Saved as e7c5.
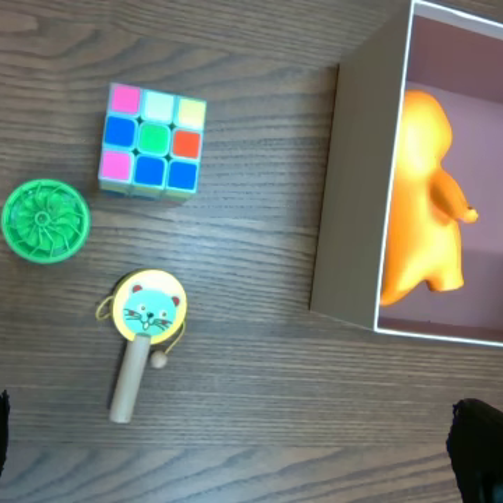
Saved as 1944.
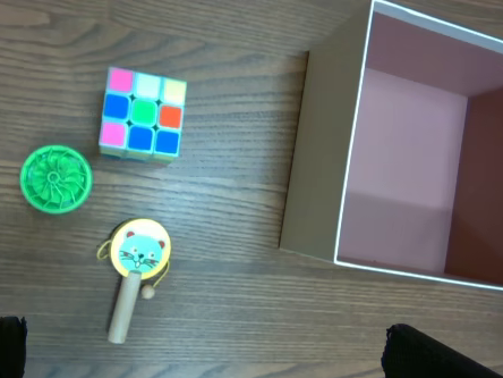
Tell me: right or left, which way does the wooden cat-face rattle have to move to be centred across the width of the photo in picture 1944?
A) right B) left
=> A
